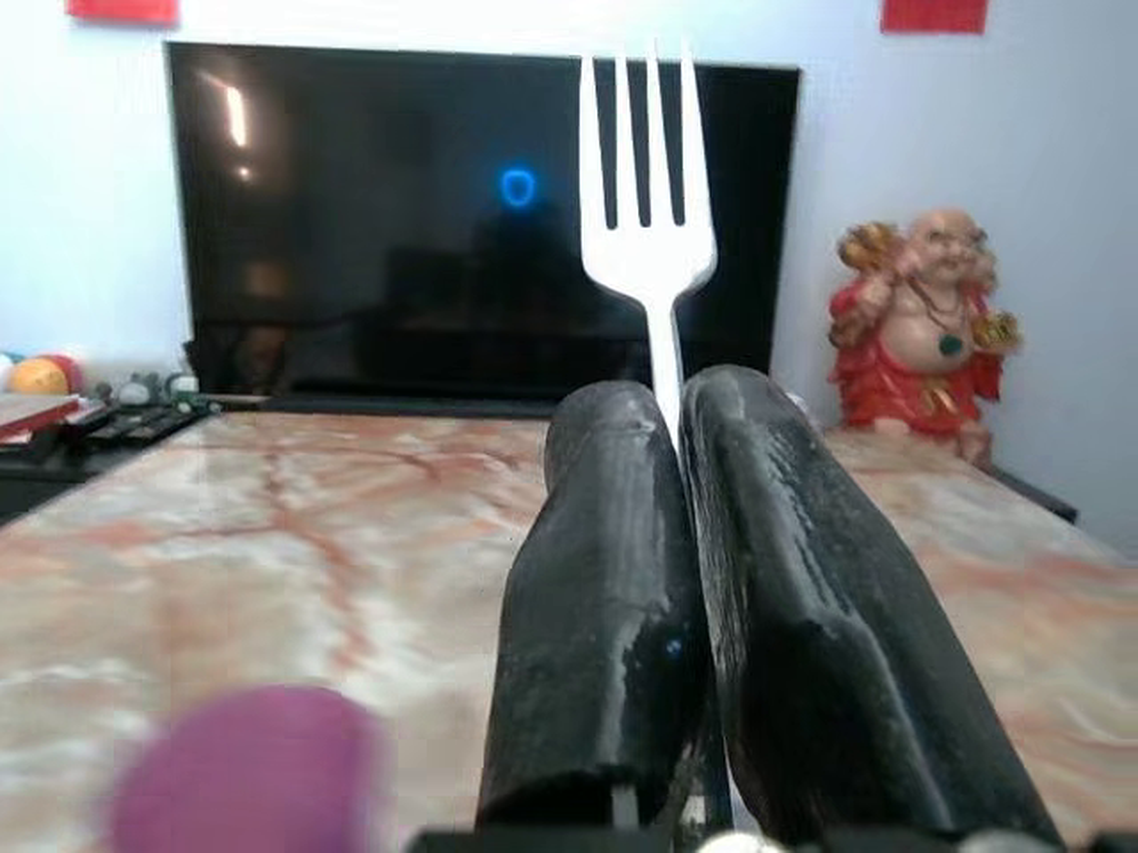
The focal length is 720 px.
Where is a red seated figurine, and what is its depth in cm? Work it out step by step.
Position in the image: (914, 329)
Edges: (830, 318), (1017, 346)
Span in the image = √((1017 − 830)² + (346 − 318)²) = 189 px
True span ≈ 31.1 cm
Depth = focal length × true span ÷ span in the image = 720 × 31.1 ÷ 189 = 118.5 cm
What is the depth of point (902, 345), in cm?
121.7
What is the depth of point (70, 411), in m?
1.076
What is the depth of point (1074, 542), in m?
0.589
